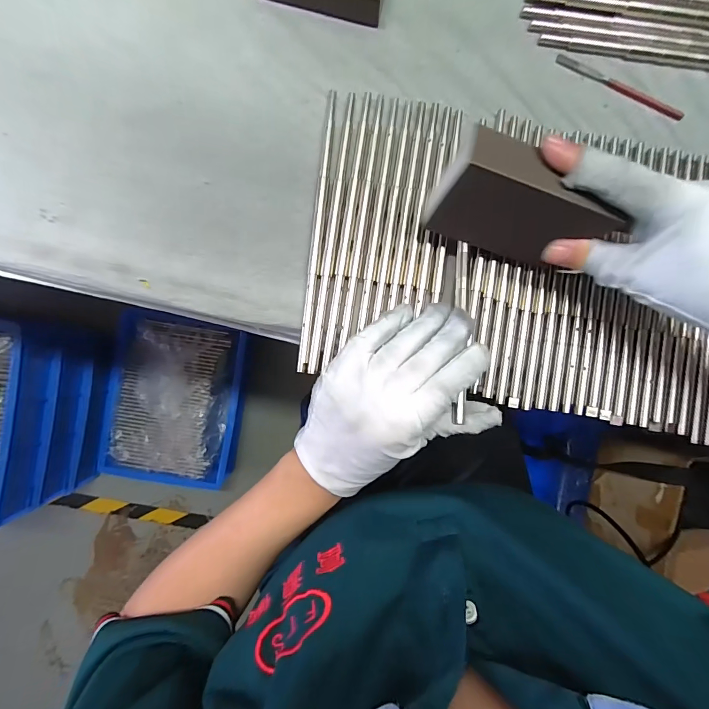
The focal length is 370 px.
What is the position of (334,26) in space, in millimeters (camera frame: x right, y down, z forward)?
(-16, -257, 288)

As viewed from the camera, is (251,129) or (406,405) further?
(251,129)

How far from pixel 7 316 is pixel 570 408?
3.010ft

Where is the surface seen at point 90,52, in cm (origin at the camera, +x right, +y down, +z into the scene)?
(-20.0, -22.9, 27.9)

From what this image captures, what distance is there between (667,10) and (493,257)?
23.8 centimetres

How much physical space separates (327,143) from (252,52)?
94 millimetres

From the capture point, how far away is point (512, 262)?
278 millimetres

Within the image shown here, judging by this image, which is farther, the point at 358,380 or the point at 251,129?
the point at 251,129

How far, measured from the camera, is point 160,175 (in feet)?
0.903

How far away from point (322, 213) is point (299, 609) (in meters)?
0.254

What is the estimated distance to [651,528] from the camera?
502 mm

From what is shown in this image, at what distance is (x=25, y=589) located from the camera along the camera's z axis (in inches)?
57.15

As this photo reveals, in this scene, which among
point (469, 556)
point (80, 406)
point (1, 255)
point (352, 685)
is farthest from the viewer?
point (80, 406)

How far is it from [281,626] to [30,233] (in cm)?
31.3

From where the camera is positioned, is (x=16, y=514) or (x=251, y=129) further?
(x=16, y=514)

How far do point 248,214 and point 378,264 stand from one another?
10.5 cm

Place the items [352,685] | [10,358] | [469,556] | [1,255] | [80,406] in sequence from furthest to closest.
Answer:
[80,406] → [10,358] → [1,255] → [469,556] → [352,685]

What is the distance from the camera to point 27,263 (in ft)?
0.880

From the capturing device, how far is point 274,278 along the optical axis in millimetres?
276

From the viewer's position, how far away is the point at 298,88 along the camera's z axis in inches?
11.26

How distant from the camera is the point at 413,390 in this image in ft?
0.750

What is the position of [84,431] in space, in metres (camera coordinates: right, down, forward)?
(-0.673, 0.192, 0.917)

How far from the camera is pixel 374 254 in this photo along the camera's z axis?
0.275 metres
